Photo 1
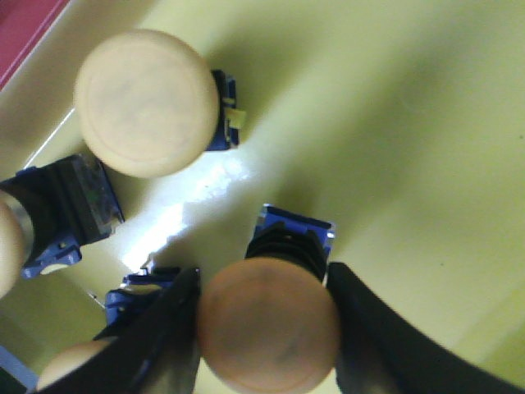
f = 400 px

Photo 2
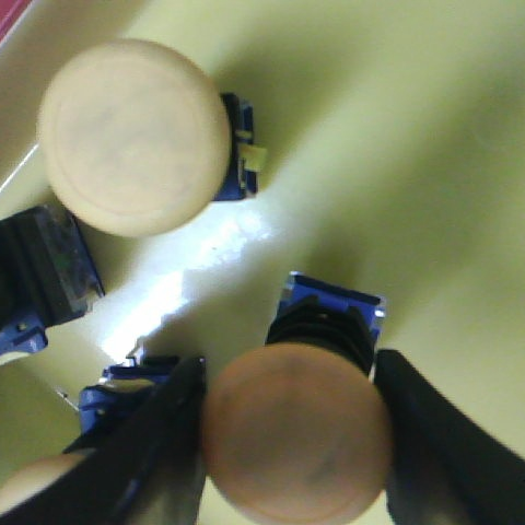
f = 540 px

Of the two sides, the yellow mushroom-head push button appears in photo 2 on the left.
